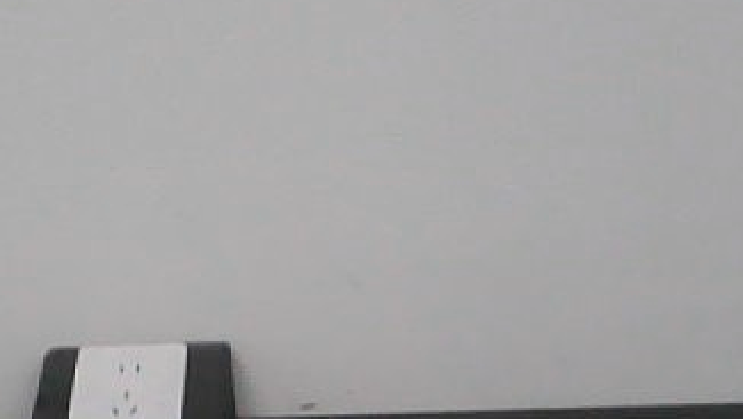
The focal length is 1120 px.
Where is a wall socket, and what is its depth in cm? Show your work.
Position in the image: (126, 388)
Endpoints: (72, 392), (184, 392)
Size in pixels = 184 - 72 = 112 px
Physical size ≈ 8.4 cm
Distance from the camera = focal length * physical size / size in pixels = 1120 * 8.4 / 112 = 84.0 cm
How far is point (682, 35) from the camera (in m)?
0.762
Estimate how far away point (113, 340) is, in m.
0.866
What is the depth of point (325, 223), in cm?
82.3
